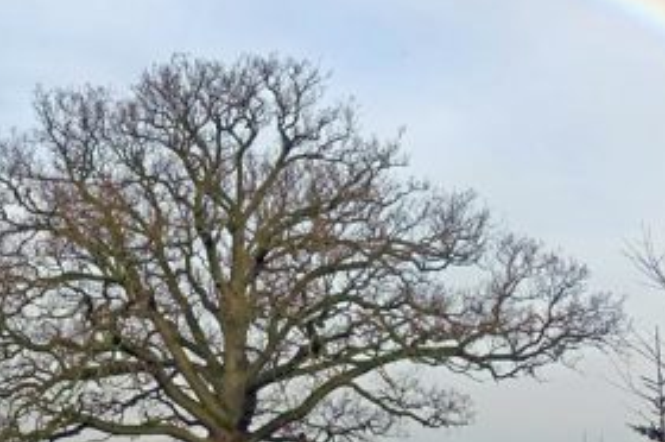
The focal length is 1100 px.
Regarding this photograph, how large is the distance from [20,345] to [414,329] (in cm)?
899

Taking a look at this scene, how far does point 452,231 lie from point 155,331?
730cm

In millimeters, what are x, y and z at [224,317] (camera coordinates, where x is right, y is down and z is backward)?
(-2636, 2345, -26620)

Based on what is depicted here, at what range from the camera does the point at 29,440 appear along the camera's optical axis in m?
23.6

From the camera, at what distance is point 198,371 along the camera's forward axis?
26.7 m

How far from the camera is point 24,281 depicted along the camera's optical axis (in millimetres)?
23562

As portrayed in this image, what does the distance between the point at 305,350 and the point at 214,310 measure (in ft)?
7.95

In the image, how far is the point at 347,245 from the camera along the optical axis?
83.0 feet

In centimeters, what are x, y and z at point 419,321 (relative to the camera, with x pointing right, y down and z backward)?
(193, 233, -2561)

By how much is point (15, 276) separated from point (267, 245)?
243 inches

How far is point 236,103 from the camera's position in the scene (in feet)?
89.2

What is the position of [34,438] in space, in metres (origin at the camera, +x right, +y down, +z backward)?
(-6.60, 4.83, -23.62)

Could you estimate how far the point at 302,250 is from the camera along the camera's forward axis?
25.9 metres

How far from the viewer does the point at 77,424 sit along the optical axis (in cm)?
2471

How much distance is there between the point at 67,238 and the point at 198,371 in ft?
16.4

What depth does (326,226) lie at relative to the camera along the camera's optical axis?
25.8 m

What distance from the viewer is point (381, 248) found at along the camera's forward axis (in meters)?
25.5

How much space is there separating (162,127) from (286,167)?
328 centimetres
